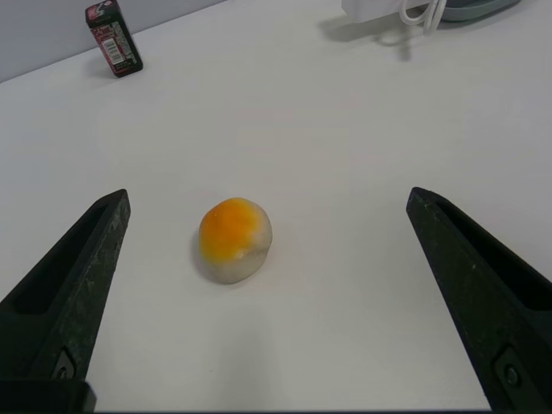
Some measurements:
distance camera to the surface at (266,107) - 16 in
the surface at (178,269) observed depth - 12 in
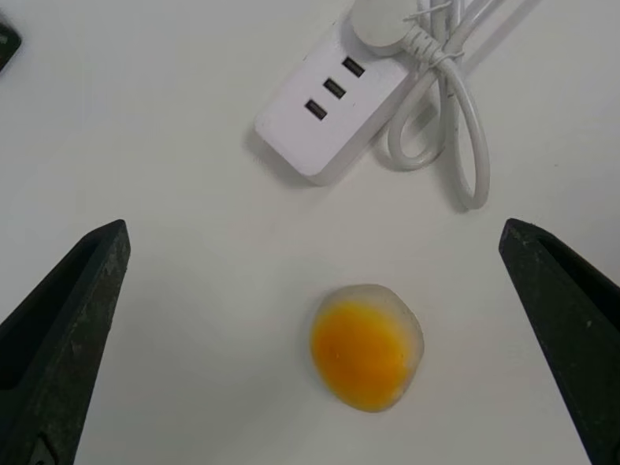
distance camera to the surface at (443,336) - 11 in
the surface at (223,16) observed depth - 13 in
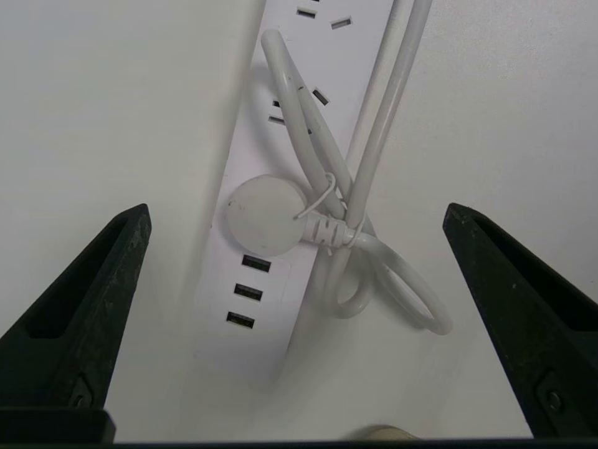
distance camera to the surface at (392,159) - 8 in
the surface at (544,402) observed depth - 3 in
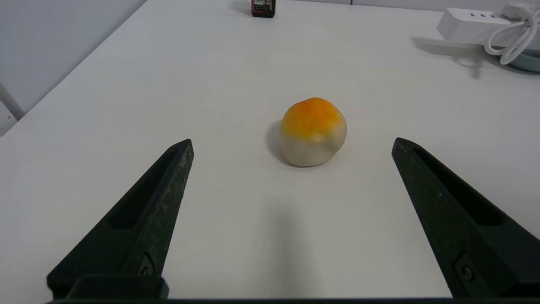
distance camera to the surface at (279,31) - 17 in
the surface at (265,273) observed depth - 7 in
